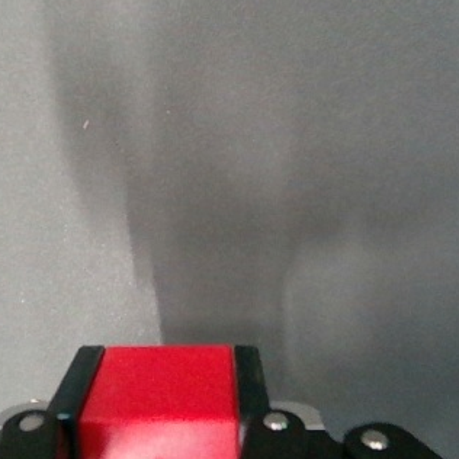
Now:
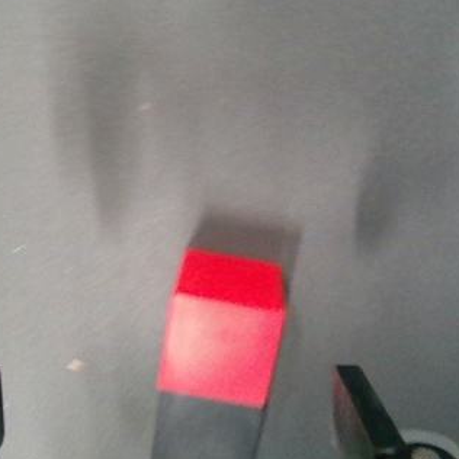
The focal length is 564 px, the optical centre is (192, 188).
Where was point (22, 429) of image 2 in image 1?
out of view
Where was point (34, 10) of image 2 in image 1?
out of view
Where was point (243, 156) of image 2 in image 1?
[194, 169]
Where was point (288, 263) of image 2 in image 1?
[251, 279]
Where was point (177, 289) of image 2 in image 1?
moved
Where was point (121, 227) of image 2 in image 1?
[72, 252]
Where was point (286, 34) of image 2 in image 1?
[229, 37]
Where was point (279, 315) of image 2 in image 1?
moved
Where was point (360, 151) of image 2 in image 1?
[318, 157]
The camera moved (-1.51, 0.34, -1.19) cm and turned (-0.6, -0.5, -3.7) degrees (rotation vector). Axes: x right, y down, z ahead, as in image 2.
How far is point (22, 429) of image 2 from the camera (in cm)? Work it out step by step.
In image 1: out of view, so can't triangulate
Depth ≈ 23.7 cm
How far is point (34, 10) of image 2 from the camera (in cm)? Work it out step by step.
In image 1: out of view, so can't triangulate
Depth ≈ 19.3 cm
